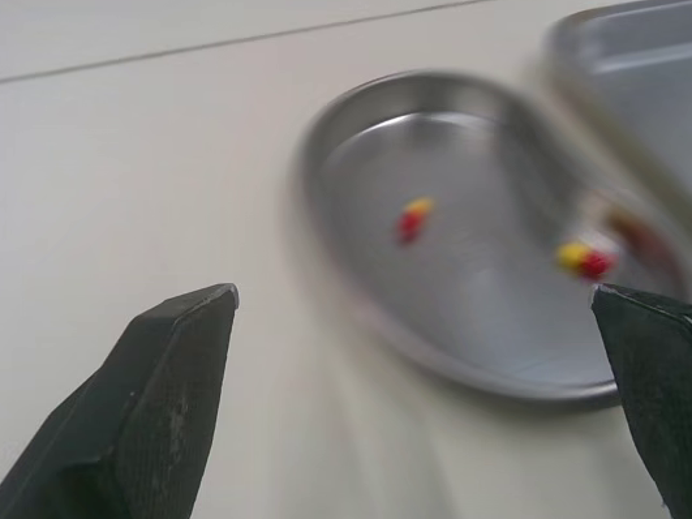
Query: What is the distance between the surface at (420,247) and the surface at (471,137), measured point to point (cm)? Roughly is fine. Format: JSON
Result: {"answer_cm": 7}
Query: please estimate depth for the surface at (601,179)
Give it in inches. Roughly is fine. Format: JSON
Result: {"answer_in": 8}
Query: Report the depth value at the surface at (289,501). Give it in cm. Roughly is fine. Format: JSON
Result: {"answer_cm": 14}
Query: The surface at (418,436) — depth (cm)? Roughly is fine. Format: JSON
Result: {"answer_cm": 15}
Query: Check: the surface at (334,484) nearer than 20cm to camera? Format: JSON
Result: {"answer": true}
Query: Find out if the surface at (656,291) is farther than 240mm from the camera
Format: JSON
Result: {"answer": false}
